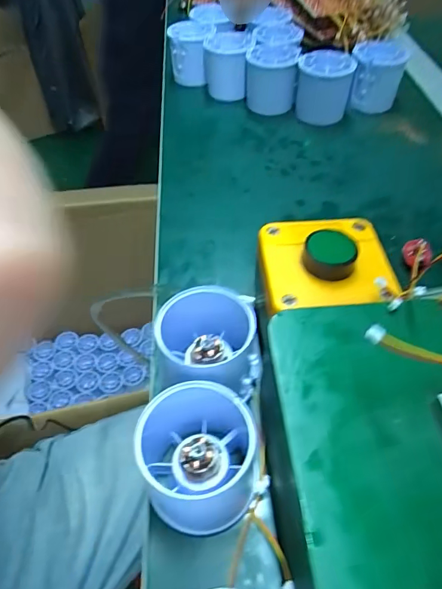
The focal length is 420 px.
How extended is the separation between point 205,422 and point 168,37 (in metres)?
0.44

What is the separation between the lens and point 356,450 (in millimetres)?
160

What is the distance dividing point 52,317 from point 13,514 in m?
0.90

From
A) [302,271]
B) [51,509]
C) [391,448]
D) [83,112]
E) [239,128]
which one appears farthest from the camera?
[83,112]

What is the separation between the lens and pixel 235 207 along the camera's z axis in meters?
0.36

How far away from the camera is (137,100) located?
4.307 ft

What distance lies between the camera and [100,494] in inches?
16.45

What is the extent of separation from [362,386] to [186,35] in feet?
1.49

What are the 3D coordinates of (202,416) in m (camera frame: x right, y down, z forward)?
(-0.010, 0.064, 0.220)

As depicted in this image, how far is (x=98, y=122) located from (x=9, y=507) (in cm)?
169.9

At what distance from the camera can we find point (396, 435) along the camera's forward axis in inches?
6.42

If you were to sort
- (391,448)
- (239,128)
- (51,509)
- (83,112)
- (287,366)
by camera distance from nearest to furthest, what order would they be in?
(391,448)
(287,366)
(51,509)
(239,128)
(83,112)

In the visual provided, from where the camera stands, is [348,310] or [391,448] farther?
[348,310]

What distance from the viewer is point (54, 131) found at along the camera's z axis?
1.92 metres

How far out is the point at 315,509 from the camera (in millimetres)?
147

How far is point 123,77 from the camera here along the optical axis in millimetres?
1266

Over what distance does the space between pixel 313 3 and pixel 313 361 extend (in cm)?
54.7

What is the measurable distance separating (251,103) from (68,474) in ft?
1.46

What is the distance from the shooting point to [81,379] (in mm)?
1051

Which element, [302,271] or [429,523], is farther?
[302,271]

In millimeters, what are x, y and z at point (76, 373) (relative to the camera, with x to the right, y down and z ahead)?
(-364, 199, 1057)

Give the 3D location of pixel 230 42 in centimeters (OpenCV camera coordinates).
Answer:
(1.0, -27.9, 46.6)

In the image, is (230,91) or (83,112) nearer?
(230,91)
